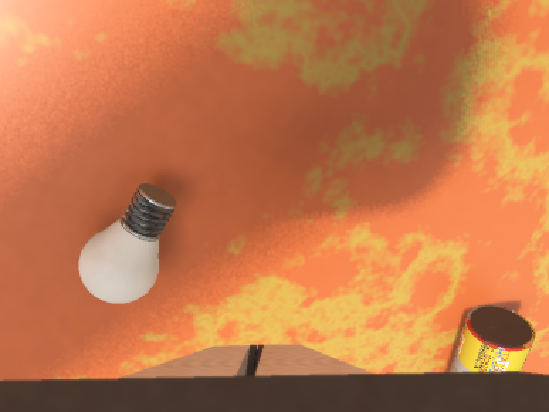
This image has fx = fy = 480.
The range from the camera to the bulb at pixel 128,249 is 0.156 metres.
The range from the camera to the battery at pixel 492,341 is 0.227 metres.
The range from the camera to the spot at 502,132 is 0.201 metres.
